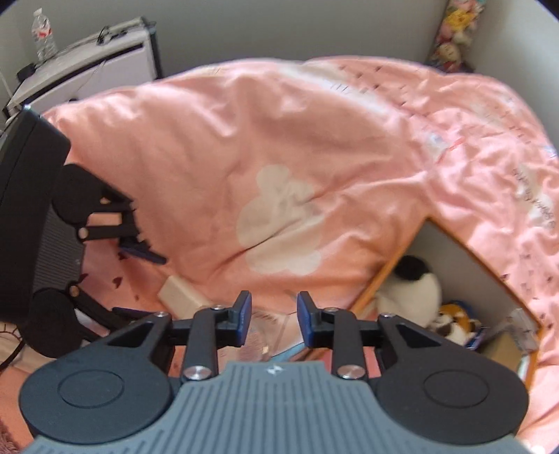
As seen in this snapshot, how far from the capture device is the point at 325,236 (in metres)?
0.305

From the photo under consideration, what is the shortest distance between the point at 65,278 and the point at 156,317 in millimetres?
101

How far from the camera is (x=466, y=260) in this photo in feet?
0.719

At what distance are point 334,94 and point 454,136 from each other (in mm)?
314

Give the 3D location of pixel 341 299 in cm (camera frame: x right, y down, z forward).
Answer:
(7.5, 7.2, 28.4)

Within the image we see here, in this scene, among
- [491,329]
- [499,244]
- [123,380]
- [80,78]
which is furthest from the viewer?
[80,78]

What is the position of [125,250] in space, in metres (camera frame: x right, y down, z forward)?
(-0.123, 0.013, 0.192)

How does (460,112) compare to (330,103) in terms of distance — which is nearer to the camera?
(330,103)

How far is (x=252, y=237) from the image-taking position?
1.002 ft

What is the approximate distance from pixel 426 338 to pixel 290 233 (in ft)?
0.791

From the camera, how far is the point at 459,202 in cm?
33.4

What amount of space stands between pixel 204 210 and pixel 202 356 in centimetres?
23.0

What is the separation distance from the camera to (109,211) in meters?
0.170

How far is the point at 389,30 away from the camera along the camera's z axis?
1.234 metres

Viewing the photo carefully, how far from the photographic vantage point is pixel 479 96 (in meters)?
0.553

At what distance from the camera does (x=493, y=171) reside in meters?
0.386

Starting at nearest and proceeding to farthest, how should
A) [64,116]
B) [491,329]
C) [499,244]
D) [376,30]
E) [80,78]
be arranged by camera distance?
1. [64,116]
2. [491,329]
3. [499,244]
4. [80,78]
5. [376,30]

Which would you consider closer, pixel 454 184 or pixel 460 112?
pixel 454 184

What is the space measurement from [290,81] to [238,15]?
3.593 ft

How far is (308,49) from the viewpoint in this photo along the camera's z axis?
49.59 inches

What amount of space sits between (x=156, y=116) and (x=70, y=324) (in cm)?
22.4

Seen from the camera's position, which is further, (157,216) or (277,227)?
(277,227)

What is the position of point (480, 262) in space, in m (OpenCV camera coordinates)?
(0.211, 0.028, 0.208)
